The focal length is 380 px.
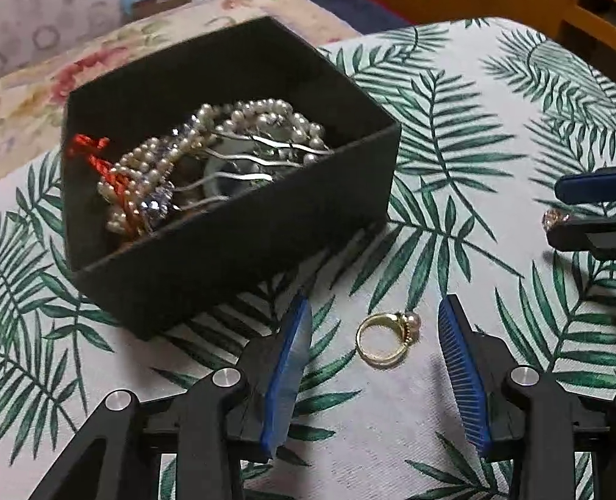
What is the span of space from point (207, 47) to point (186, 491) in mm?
206

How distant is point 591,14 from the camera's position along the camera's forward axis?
0.735 m

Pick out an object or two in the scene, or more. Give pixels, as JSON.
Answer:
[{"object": "black box", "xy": [231, 188]}, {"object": "red cord", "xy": [94, 157]}, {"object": "gold ring", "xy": [386, 337]}]

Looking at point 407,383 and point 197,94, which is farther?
point 197,94

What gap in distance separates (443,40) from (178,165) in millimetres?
250

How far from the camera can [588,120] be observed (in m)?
0.215

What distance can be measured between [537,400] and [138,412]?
8.8cm

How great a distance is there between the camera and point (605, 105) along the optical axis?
0.227 meters

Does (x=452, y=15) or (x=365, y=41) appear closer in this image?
(x=365, y=41)

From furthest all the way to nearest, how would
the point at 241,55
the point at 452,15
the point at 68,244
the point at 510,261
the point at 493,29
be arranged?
the point at 452,15 > the point at 493,29 > the point at 241,55 > the point at 510,261 > the point at 68,244

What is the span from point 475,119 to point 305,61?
0.119m

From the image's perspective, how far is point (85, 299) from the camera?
0.162 meters

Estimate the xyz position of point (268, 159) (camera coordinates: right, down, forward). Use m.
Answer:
(-0.020, -0.044, 0.180)

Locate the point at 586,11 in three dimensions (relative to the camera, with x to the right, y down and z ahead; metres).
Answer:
(0.837, -0.737, 0.746)

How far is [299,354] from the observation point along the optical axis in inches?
4.32

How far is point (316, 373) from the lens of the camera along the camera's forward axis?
0.140 metres

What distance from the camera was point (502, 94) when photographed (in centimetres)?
23.0

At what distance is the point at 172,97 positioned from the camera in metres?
0.197
